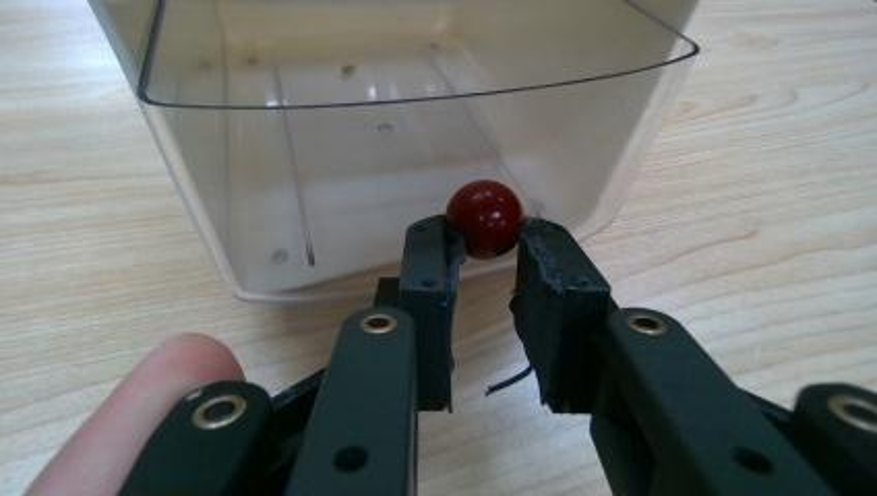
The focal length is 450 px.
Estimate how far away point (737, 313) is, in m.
0.170
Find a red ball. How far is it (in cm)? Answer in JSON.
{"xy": [485, 211], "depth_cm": 10.5}
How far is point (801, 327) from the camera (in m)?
0.169
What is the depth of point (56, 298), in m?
0.148
